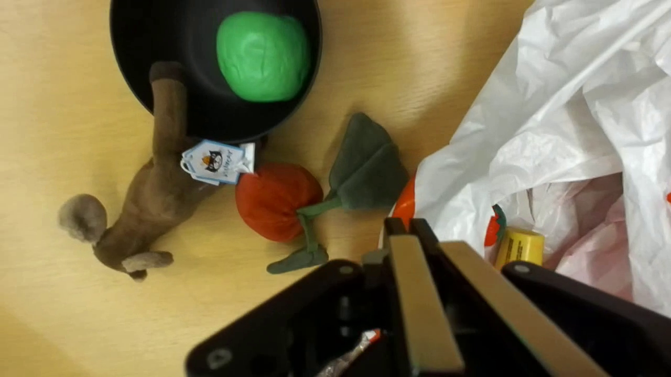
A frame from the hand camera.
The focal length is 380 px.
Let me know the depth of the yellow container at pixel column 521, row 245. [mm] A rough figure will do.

379 millimetres.

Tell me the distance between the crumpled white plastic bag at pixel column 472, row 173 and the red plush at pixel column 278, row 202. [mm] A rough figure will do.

168 millimetres.

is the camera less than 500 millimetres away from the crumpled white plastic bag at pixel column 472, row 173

Yes.

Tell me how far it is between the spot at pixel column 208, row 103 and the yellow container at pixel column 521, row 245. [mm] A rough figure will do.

337 millimetres.

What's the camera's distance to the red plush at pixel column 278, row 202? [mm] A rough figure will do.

347 millimetres.

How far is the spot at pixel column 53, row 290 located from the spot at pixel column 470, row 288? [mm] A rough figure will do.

516 millimetres.

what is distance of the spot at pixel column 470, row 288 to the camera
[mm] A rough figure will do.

108 millimetres.

